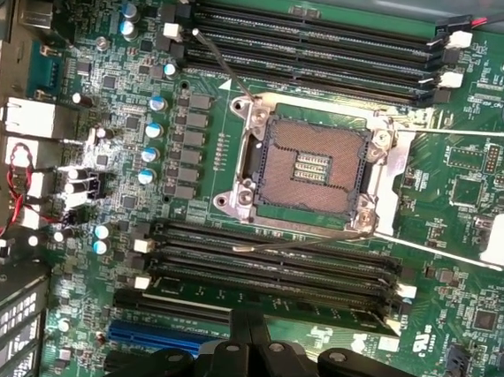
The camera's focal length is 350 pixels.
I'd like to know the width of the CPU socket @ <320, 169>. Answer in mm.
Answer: About 86 mm.
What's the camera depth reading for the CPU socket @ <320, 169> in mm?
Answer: About 201 mm.
